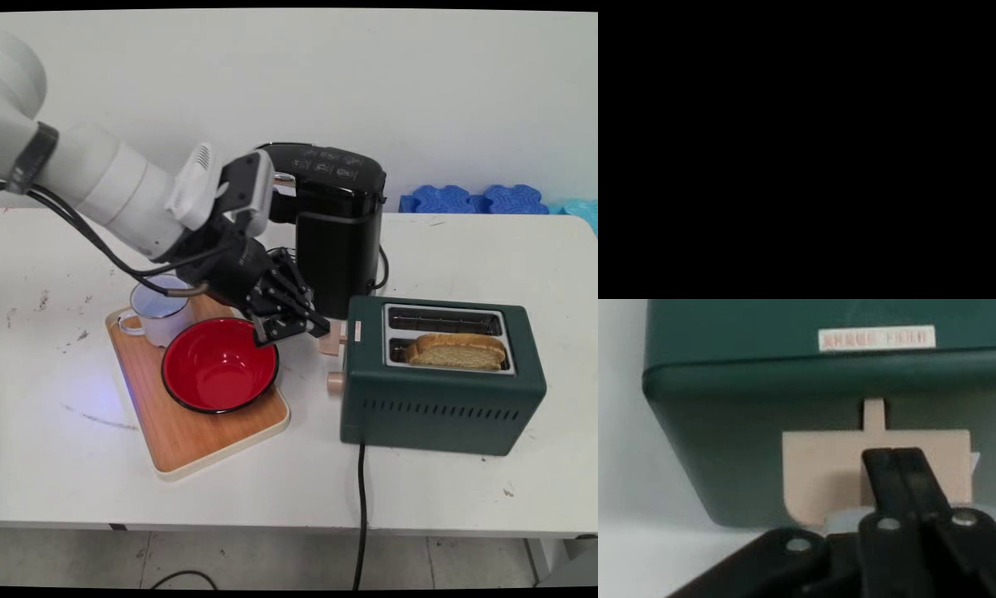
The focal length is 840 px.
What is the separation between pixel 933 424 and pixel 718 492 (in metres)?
0.094

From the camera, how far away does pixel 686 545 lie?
36.6 cm

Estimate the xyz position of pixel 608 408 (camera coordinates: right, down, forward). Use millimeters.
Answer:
(-88, -19, 392)

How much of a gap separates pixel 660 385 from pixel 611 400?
0.177 m

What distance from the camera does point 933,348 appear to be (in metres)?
0.219

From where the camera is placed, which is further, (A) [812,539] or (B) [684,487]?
(B) [684,487]

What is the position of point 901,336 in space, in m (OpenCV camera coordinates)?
(0.027, -0.029, 0.220)

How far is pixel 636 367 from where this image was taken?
1.310ft

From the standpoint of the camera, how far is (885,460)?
7.45 inches

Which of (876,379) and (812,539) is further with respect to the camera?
(876,379)

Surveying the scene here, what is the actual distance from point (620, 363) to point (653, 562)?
3.89 inches

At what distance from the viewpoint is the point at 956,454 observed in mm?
228

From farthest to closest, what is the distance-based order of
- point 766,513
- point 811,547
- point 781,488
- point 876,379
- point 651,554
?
point 651,554, point 766,513, point 781,488, point 876,379, point 811,547

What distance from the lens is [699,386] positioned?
0.732 feet

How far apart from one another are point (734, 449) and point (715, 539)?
0.113 meters

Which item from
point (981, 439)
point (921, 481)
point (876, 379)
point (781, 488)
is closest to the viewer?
point (921, 481)

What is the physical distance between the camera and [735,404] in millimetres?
228

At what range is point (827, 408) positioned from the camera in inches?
9.14

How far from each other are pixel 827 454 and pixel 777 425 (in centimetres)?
2.5

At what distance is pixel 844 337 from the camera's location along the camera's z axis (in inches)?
8.68

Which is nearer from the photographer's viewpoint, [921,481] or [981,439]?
[921,481]

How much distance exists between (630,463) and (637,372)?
0.151 ft

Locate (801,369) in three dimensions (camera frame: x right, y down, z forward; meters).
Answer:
(0.001, -0.021, 0.221)
